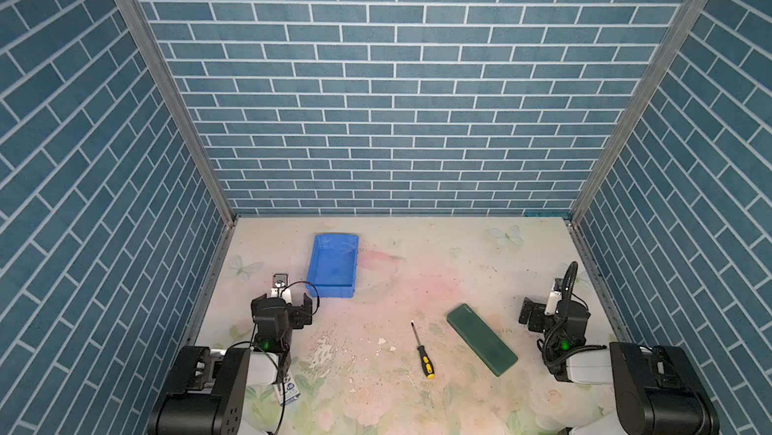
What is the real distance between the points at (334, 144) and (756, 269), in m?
0.972
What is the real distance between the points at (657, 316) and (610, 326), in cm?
11.5
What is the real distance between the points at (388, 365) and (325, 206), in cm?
58.6
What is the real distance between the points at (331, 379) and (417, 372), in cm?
21.2
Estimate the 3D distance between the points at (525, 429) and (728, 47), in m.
0.883
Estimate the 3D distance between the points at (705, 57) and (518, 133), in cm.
40.4
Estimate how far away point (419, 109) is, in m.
0.973
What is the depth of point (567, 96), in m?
0.944
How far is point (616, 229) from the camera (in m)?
1.055
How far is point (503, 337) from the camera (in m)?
0.962
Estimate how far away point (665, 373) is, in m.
0.527
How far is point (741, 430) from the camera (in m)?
0.690
